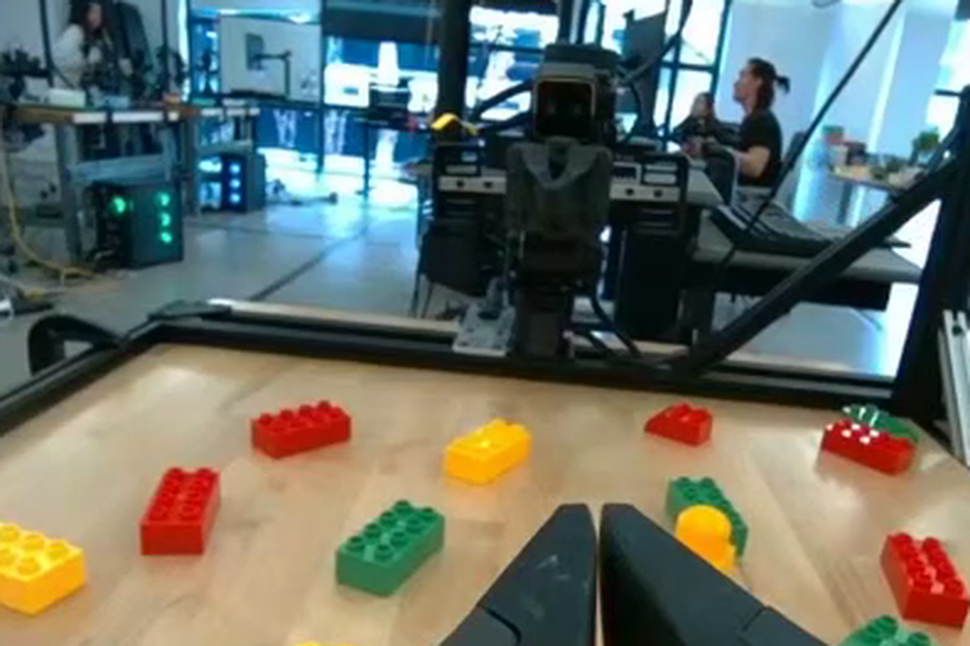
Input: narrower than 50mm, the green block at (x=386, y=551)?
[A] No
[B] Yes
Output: [B]
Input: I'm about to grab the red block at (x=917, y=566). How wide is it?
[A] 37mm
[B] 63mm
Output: [A]
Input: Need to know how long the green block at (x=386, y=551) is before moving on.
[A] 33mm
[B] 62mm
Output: [B]
